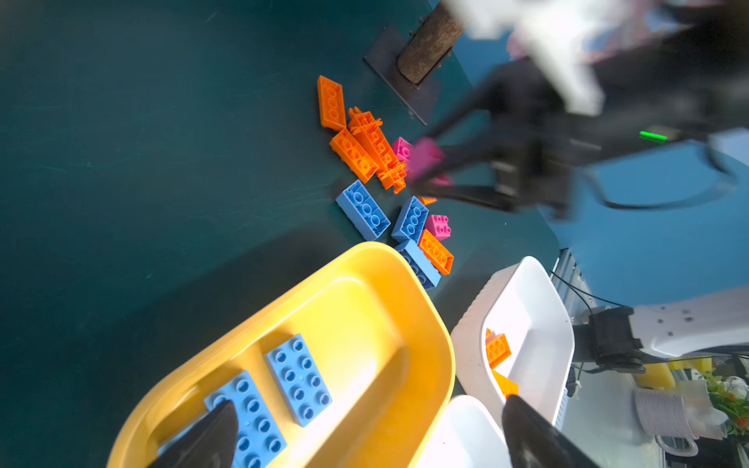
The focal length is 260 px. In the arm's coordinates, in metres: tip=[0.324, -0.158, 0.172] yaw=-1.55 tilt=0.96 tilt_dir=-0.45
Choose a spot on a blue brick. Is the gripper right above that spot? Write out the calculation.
Blue brick: pixel (290, 361)
Going straight down, the gripper lands at: (261, 385)
Offset right in the picture ≈ 0.015 m
Offset up in the picture ≈ 0.018 m
Picture right, in the arm's axes = (cos(yaw), sin(yaw)) = (cos(-1.55), sin(-1.55)) = (0.021, -1.000)
Picture up, in the arm's axes = (-sin(yaw), cos(yaw)) = (1.000, 0.021)
Move = offset right × picture right + offset up × picture up = 0.015 × (0.021, -1.000) + 0.018 × (1.000, 0.021) = (0.018, -0.015) m
New position = tip + move = (0.324, -0.158) + (0.018, -0.015) = (0.342, -0.173) m
Length of the move = √(0.018² + (-0.015)²) = 0.023 m
Lined up (within 0.02 m)? 0.023 ≥ 0.02, so no
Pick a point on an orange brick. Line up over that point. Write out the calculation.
Orange brick: pixel (329, 88)
Going straight down, the gripper lands at: (261, 385)
Offset right in the picture ≈ 0.037 m
Offset up in the picture ≈ 0.323 m
Picture right, in the arm's axes = (cos(yaw), sin(yaw)) = (cos(-1.55), sin(-1.55)) = (0.021, -1.000)
Picture up, in the arm's axes = (-sin(yaw), cos(yaw)) = (1.000, 0.021)
Move = offset right × picture right + offset up × picture up = 0.037 × (0.021, -1.000) + 0.323 × (1.000, 0.021) = (0.324, -0.030) m
New position = tip + move = (0.324, -0.158) + (0.324, -0.030) = (0.648, -0.188) m
Length of the move = √(0.324² + (-0.030)²) = 0.325 m
Lined up already (within 0.02 m)? 0.325 ≥ 0.02, so no
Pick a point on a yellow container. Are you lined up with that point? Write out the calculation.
Yellow container: pixel (362, 314)
Going straight down, the gripper lands at: (261, 385)
Offset right in the picture ≈ 0.098 m
Offset up in the picture ≈ 0.062 m
Picture right, in the arm's axes = (cos(yaw), sin(yaw)) = (cos(-1.55), sin(-1.55)) = (0.021, -1.000)
Picture up, in the arm's axes = (-sin(yaw), cos(yaw)) = (1.000, 0.021)
Move = offset right × picture right + offset up × picture up = 0.098 × (0.021, -1.000) + 0.062 × (1.000, 0.021) = (0.064, -0.097) m
New position = tip + move = (0.324, -0.158) + (0.064, -0.097) = (0.388, -0.255) m
Length of the move = √(0.064² + (-0.097)²) = 0.116 m
Lined up (within 0.02 m)? 0.116 ≥ 0.02, so no
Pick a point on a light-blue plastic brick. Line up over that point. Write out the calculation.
Light-blue plastic brick: pixel (422, 267)
Going straight down, the gripper lands at: (261, 385)
Offset right in the picture ≈ 0.168 m
Offset up in the picture ≈ 0.118 m
Picture right, in the arm's axes = (cos(yaw), sin(yaw)) = (cos(-1.55), sin(-1.55)) = (0.021, -1.000)
Picture up, in the arm's axes = (-sin(yaw), cos(yaw)) = (1.000, 0.021)
Move = offset right × picture right + offset up × picture up = 0.168 × (0.021, -1.000) + 0.118 × (1.000, 0.021) = (0.122, -0.166) m
New position = tip + move = (0.324, -0.158) + (0.122, -0.166) = (0.446, -0.324) m
Length of the move = √(0.122² + (-0.166)²) = 0.206 m
Lined up already (within 0.02 m)? 0.206 ≥ 0.02, so no
